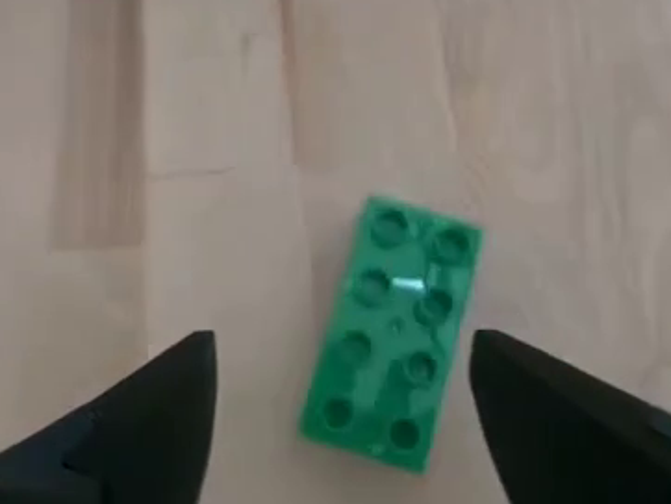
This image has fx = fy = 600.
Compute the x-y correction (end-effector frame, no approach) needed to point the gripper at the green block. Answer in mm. right by 15 millimeters, then down by 18 millimeters
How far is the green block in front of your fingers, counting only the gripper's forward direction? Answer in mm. 29 millimeters
